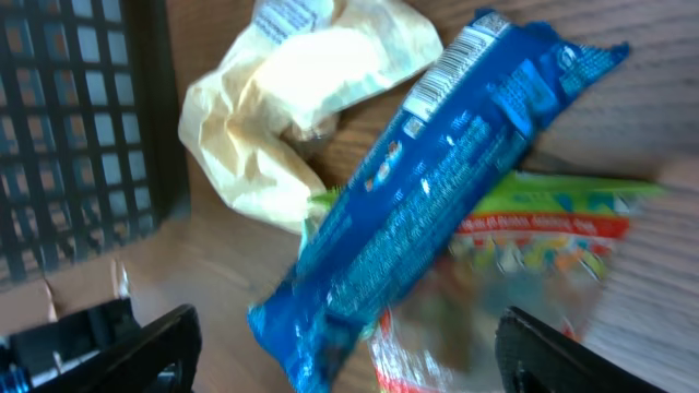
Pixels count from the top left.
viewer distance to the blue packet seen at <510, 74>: 12 cm
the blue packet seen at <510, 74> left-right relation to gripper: Right
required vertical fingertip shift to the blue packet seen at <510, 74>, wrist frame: Up by 6 cm
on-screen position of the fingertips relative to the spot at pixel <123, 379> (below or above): Above
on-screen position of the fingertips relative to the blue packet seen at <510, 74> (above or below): Below
